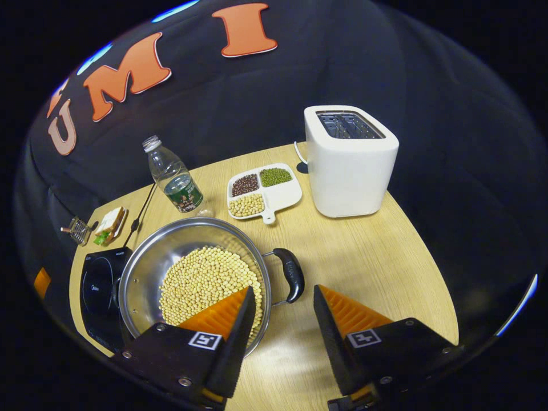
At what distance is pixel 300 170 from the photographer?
39.5cm

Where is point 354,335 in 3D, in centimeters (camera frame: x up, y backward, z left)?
(-7.0, -6.0, -3.7)

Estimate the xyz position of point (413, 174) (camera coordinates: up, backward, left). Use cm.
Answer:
(12.4, -47.9, -46.9)

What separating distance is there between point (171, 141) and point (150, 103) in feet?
0.546

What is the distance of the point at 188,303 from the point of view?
0.217 m

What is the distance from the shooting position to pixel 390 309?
158 mm

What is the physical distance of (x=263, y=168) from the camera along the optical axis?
16.11 inches

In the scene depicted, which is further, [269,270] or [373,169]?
[269,270]

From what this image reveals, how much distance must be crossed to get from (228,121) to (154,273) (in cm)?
46.8

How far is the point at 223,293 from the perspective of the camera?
22.5cm

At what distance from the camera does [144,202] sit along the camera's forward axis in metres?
0.448

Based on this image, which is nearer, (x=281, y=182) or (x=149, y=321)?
(x=149, y=321)

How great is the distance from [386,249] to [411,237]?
0.177 ft

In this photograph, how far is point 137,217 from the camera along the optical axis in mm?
381

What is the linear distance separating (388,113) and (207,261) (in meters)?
0.678

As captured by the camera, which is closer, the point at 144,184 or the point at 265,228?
the point at 265,228

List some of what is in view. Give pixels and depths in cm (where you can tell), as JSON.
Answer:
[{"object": "steel pot", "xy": [143, 274], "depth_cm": 23.5}, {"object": "plastic bottle", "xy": [174, 177], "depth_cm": 25.0}, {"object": "black induction cooktop", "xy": [96, 294]}, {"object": "white toaster", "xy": [350, 162], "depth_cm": 19.8}]

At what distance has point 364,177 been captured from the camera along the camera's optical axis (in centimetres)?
21.0
